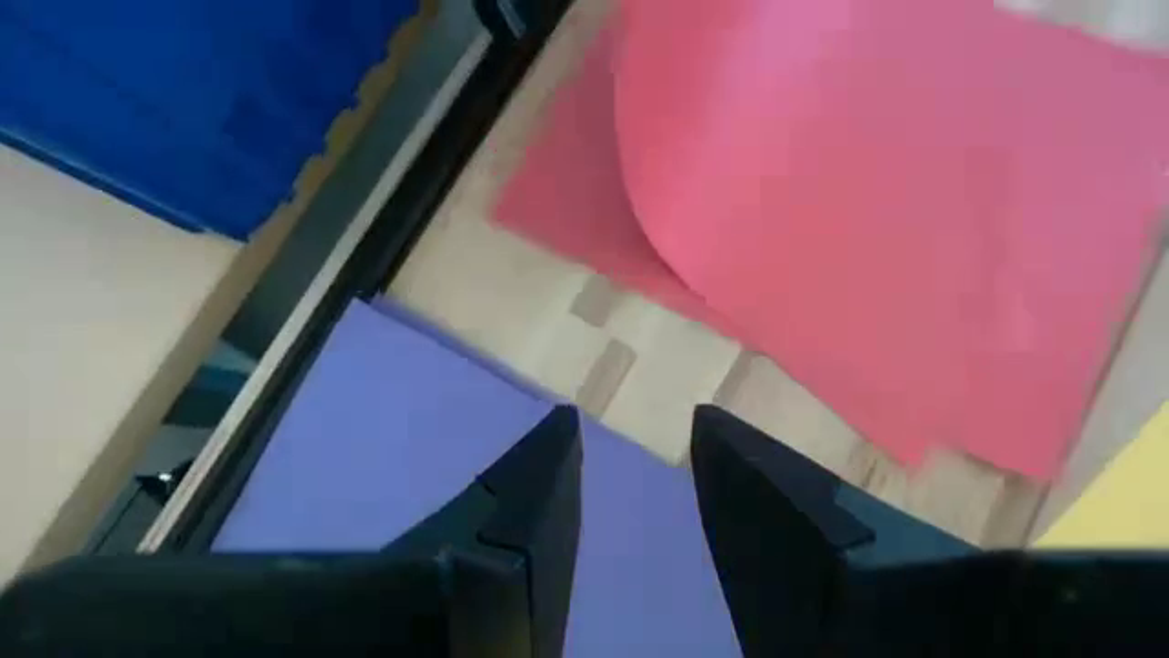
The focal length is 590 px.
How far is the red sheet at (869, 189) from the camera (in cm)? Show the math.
Physical size ≈ 30.5 cm
Endpoints: (585, 66), (1128, 301)
Size in the image = √((1128 - 585)² + (301 - 66)²) = 592 px
Depth = focal length × physical size / size in the image = 590 × 30.5 / 592 = 30.4 cm
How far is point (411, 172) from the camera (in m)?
0.338
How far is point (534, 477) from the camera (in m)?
0.073
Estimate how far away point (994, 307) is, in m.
0.286
